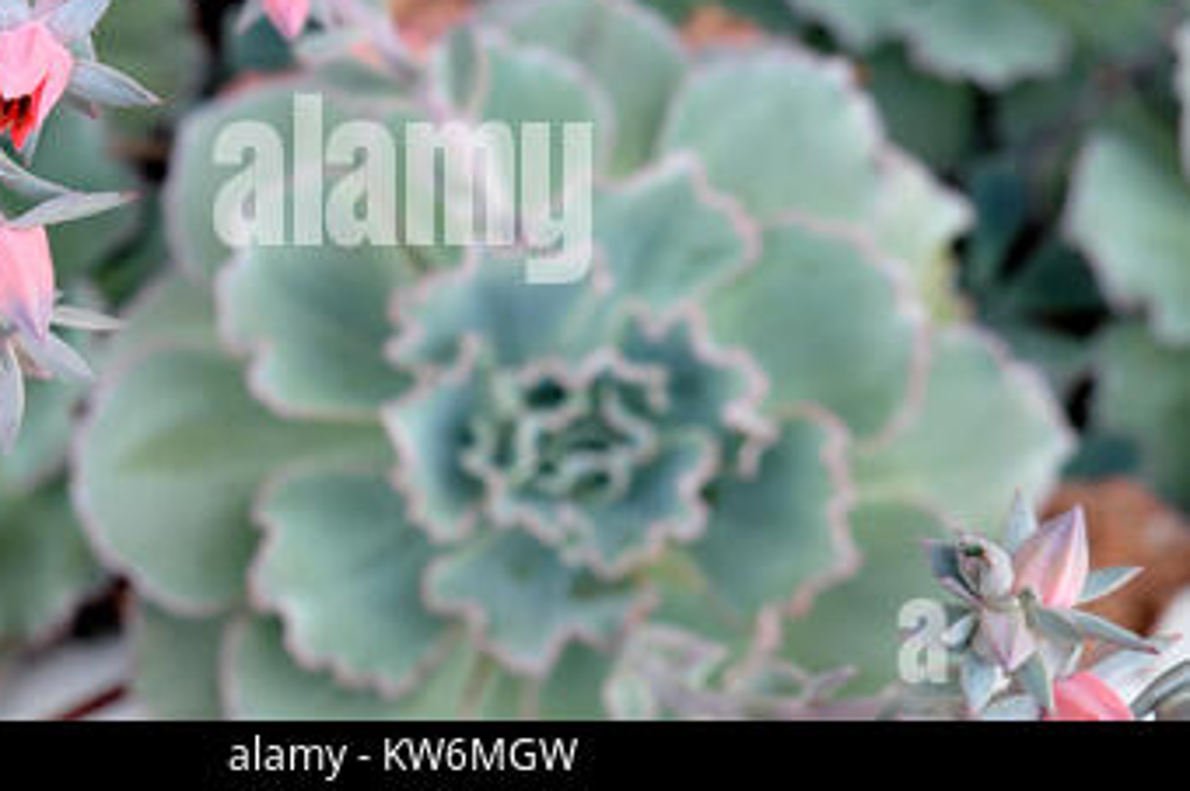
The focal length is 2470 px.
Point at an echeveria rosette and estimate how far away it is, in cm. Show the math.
Location: (554, 400)
Endpoints: (92, 519), (946, 302)
Span in pixels = √((946 - 92)² + (519 - 302)²) = 881 px
Actual span ≈ 18.7 cm
Distance = focal length · actual span / span in pixels = 2470 · 18.7 / 881 = 52.4 cm
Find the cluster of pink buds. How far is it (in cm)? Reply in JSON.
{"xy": [61, 61], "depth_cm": 32.0}
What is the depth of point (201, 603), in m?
0.529
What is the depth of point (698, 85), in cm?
54.8
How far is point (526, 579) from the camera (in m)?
0.516
